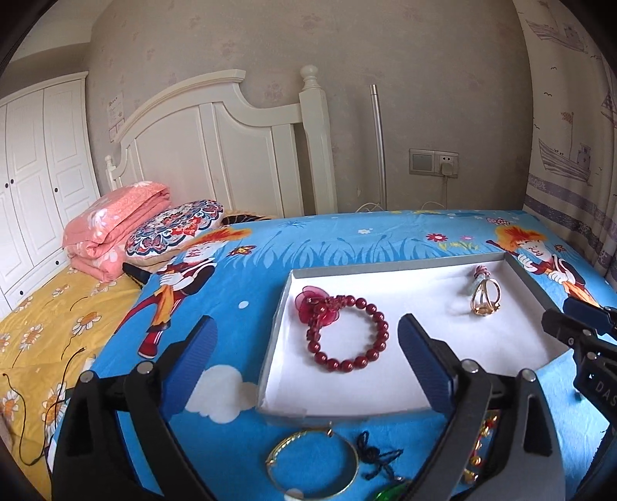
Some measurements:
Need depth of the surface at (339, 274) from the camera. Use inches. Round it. Roughly 11 inches from the viewpoint.
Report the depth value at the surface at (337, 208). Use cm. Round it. Around 85 centimetres.
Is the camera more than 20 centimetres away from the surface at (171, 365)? No
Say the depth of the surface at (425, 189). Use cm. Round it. About 74 centimetres.
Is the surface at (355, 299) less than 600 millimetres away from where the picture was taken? Yes
